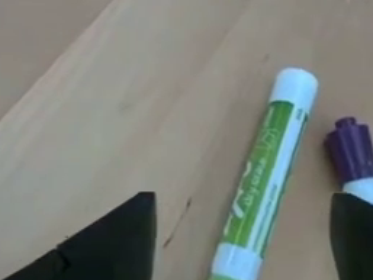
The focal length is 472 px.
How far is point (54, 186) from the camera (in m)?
0.164
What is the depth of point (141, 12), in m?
0.201
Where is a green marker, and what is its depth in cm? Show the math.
Location: (253, 215)
Edges: (230, 210), (273, 223)
Size in pixels = √((273 − 230)² + (223 − 210)²) = 45 px
True size ≈ 1.7 cm
Depth = focal length × true size / size in pixels = 472 × 1.7 / 45 = 17.8 cm
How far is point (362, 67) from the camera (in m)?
0.240
